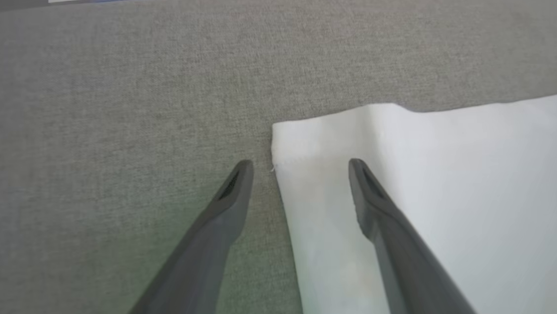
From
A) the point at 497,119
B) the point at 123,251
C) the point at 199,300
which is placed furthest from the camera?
the point at 497,119

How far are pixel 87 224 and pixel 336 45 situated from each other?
144mm

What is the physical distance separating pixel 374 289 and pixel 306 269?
32 millimetres

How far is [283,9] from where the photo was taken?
0.126 m

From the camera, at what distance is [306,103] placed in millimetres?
121

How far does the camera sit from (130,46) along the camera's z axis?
0.115m

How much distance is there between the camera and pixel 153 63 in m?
0.115

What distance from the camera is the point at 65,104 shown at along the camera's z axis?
0.108 meters

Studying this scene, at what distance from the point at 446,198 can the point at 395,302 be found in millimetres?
79

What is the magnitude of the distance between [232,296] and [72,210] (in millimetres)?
77

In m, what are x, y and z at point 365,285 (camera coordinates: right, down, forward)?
(0.039, 0.058, 0.108)

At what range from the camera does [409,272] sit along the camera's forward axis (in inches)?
2.46

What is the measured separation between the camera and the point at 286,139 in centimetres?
11.7

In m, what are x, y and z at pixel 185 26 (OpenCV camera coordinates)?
(-0.046, -0.064, 0.119)

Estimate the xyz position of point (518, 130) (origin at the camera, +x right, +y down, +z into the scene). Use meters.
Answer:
(0.136, -0.015, 0.127)

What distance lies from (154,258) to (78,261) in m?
0.030

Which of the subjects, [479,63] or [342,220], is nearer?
[342,220]

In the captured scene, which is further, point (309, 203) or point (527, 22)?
point (527, 22)

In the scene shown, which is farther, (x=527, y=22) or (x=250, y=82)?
(x=527, y=22)

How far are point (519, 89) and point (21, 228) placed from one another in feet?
0.882

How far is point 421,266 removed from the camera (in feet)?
0.204

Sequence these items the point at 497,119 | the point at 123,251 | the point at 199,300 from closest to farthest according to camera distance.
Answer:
the point at 199,300 → the point at 123,251 → the point at 497,119

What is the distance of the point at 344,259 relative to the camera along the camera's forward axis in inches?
4.34
